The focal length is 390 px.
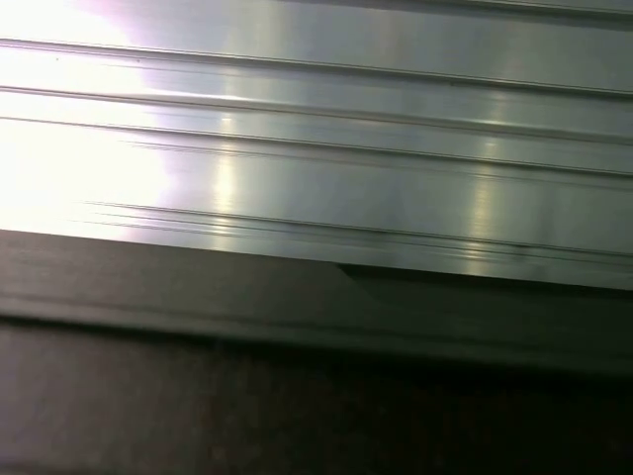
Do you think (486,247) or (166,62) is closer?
(166,62)

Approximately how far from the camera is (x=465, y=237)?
0.719 feet

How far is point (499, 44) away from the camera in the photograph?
0.639 feet

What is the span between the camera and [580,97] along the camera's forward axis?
0.20 m

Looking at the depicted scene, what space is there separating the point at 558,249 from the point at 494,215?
0.144ft

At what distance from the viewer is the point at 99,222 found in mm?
225

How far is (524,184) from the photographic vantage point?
211mm

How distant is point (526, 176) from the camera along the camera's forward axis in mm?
209

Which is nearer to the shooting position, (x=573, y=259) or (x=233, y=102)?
(x=233, y=102)

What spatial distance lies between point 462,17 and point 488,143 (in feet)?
0.21

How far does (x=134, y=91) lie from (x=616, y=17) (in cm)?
24.6

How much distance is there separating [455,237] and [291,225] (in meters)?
0.09

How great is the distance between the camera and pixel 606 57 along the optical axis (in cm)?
19.3

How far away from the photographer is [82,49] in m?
0.20

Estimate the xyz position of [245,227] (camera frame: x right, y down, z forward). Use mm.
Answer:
(-39, -9, 222)

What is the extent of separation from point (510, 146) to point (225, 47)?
0.15 m

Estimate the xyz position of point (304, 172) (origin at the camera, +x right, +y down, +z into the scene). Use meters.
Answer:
(-0.006, -0.038, 0.213)

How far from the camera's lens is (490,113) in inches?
7.75

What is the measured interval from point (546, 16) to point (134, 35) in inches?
8.23

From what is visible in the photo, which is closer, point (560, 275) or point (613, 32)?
point (613, 32)

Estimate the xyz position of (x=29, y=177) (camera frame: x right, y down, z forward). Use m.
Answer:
(-0.163, -0.038, 0.221)
